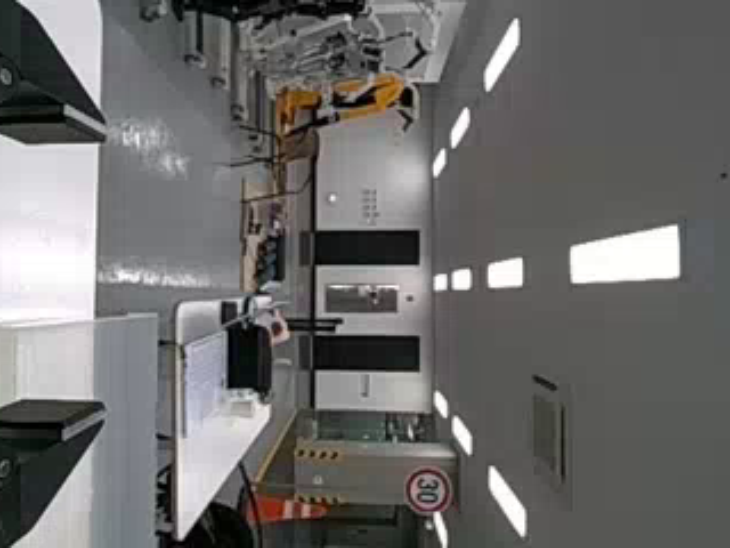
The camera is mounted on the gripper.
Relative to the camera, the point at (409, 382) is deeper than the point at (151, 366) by 826.3 cm.
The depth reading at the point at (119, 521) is 64.3 cm.
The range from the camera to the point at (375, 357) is 873.9 cm.
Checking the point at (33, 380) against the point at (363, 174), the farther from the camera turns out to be the point at (363, 174).
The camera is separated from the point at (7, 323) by 44.7 cm.
